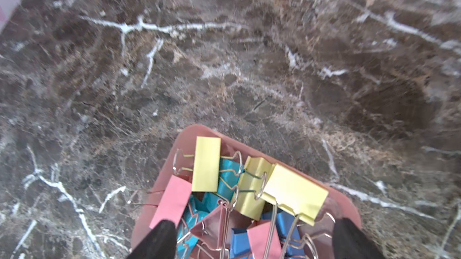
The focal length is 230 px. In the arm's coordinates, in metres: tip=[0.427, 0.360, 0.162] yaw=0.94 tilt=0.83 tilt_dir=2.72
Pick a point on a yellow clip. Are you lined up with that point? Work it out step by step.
Yellow clip: pixel (299, 196)
Spot straight below the gripper: (279, 211)
Offset right in the picture ~ 0.018 m
Offset up in the picture ~ 0.012 m
Picture right, in the arm's axes = (cos(yaw), sin(yaw)) = (cos(0.94), sin(0.94)) = (0.590, 0.808)
Picture up, in the arm's axes = (-sin(yaw), cos(yaw)) = (-0.808, 0.590)
Move = offset right * picture right + offset up * picture up = 0.018 * (0.590, 0.808) + 0.012 * (-0.808, 0.590) = (0.001, 0.022) m
Target = tip + move = (0.427, 0.360) + (0.001, 0.022) = (0.428, 0.382) m
Length of the move = sqrt(0.001**2 + 0.022**2) = 0.022 m
Lined up (within 0.02 m)? 0.022 >= 0.02, so no
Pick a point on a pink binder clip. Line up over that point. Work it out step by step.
Pink binder clip: pixel (176, 195)
Spot straight below the gripper: (279, 211)
Offset right in the picture ~ -0.101 m
Offset up in the picture ~ 0.011 m
Picture right, in the arm's axes = (cos(yaw), sin(yaw)) = (cos(0.94), sin(0.94)) = (0.590, 0.808)
Picture up, in the arm's axes = (-sin(yaw), cos(yaw)) = (-0.808, 0.590)
Move = offset right * picture right + offset up * picture up = -0.101 * (0.590, 0.808) + 0.011 * (-0.808, 0.590) = (-0.068, -0.075) m
Target = tip + move = (0.427, 0.360) + (-0.068, -0.075) = (0.359, 0.285) m
Length of the move = sqrt((-0.068)**2 + (-0.075)**2) = 0.101 m
Lined up to begin with (within 0.02 m)? 0.101 >= 0.02, so no
